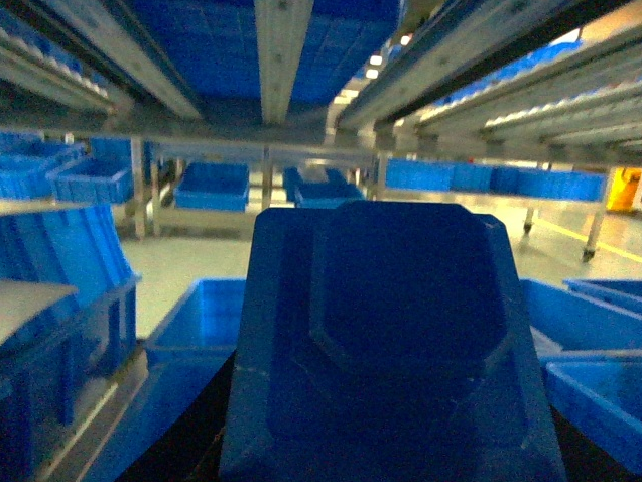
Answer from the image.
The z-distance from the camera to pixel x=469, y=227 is 7.1 centimetres.
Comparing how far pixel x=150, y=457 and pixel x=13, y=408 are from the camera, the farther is pixel x=13, y=408.
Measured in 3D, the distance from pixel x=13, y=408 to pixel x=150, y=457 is 52.8 centimetres.
